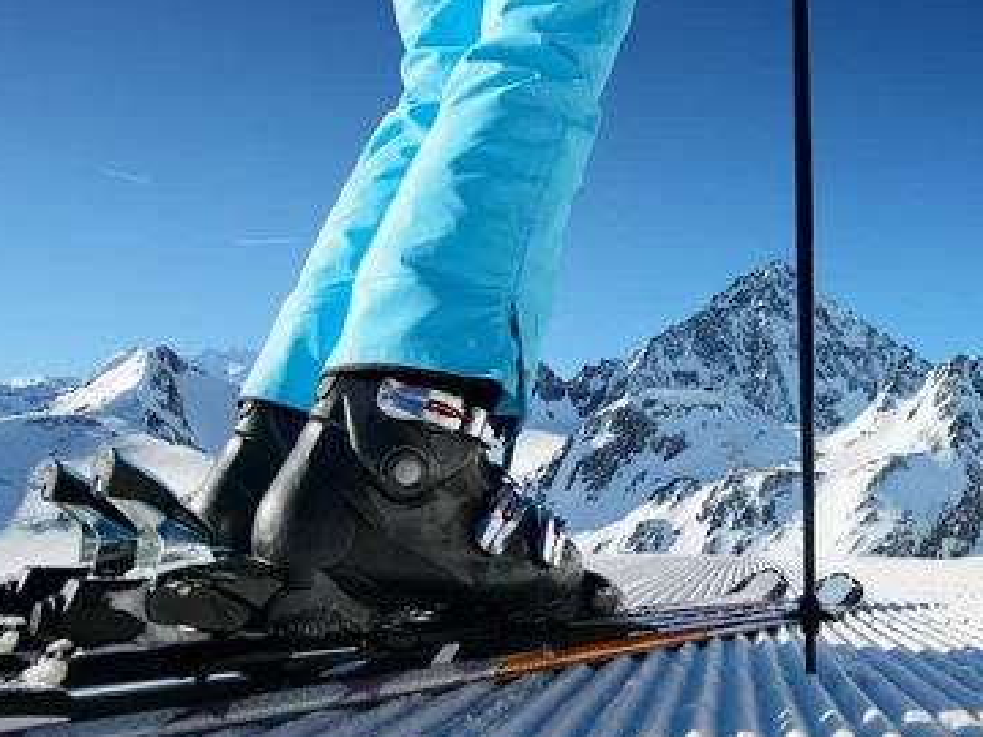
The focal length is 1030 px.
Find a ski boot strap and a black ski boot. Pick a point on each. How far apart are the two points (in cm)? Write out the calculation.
Ski boot strap: at (438, 410), depth ≈ 78.2 cm
Black ski boot: at (413, 514), depth ≈ 78.2 cm
Gap across the image ≈ 8.1 cm
Depth gap = 78.2 − 78.2 = 0.0 cm
Total distance = √(gap across the image² + depth gap²) = √(8.1² + 0.0²) = 8.1 cm
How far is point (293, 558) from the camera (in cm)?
77.5
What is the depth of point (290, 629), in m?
0.78
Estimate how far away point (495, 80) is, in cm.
78.9
